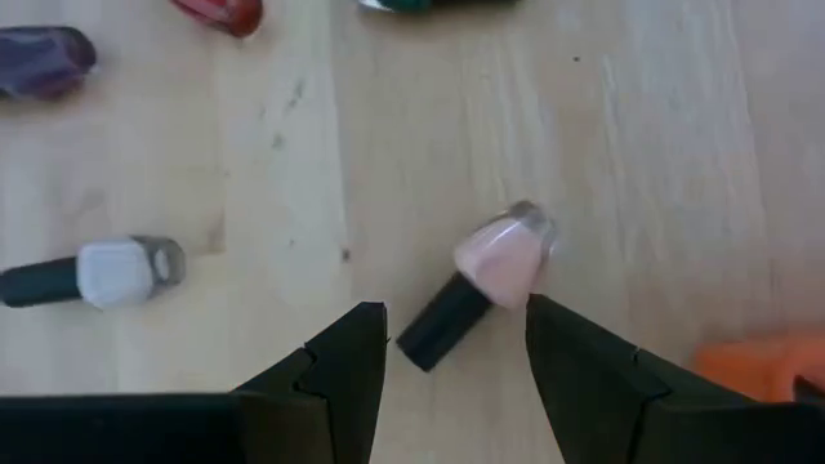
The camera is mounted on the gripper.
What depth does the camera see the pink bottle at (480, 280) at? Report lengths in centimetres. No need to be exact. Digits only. 13
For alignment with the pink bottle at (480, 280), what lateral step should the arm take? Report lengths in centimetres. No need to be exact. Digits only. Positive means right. 1
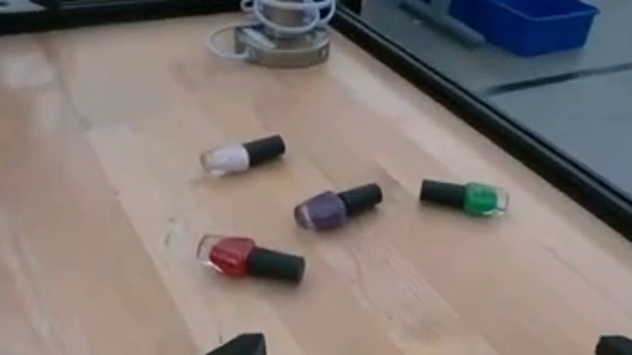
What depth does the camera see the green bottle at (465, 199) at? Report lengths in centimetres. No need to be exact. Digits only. 41
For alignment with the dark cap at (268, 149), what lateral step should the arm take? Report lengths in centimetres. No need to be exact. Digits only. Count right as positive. -9
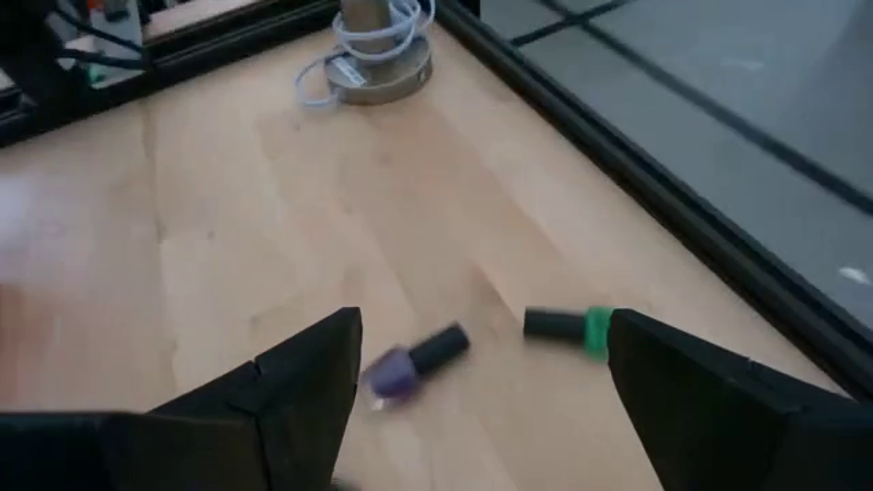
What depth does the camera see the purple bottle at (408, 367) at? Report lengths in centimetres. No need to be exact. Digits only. 22
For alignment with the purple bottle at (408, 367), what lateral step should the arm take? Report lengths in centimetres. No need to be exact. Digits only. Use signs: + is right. -3
